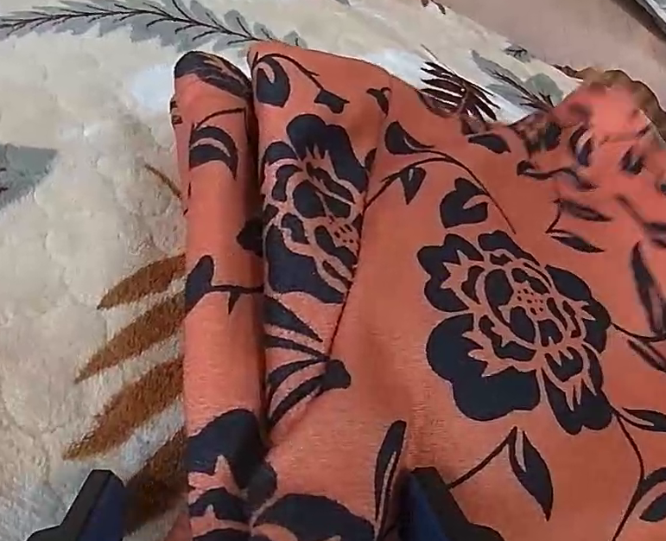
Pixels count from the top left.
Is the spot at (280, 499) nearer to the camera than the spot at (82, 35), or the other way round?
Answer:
The spot at (280, 499)
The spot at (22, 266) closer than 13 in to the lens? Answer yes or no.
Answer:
Yes
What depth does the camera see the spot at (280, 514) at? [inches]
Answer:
3.4 in
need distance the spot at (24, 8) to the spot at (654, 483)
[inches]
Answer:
14.1 in
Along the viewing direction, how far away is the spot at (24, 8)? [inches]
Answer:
9.4 in
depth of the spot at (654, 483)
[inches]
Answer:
5.0 in
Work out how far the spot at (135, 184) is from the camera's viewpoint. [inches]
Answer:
7.1 in
